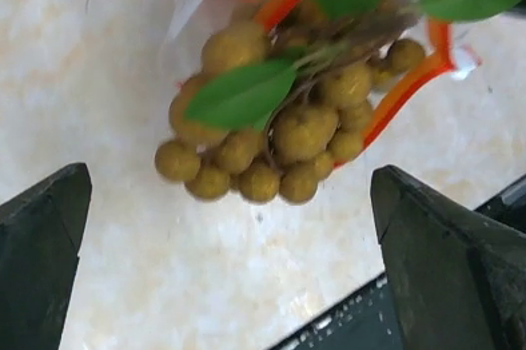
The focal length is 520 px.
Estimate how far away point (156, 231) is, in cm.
36.6
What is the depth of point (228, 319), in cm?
37.2
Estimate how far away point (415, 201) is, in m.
0.113
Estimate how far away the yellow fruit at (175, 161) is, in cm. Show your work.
Physical size ≈ 2.1 cm
Endpoints: (156, 152), (197, 172)
Size in pixels = √((197 - 156)² + (172 - 152)²) = 46 px
Depth = focal length × physical size / size in pixels = 520 × 2.1 / 46 = 23.7 cm
